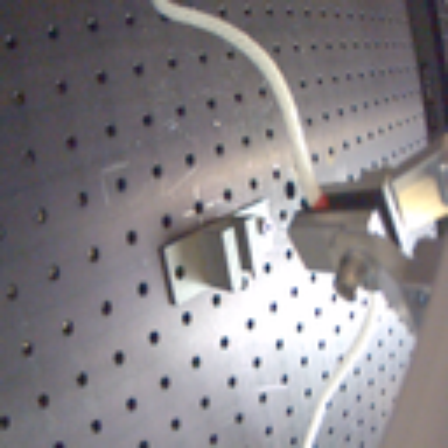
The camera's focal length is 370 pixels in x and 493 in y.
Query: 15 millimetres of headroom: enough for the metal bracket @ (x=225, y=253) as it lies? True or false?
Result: False
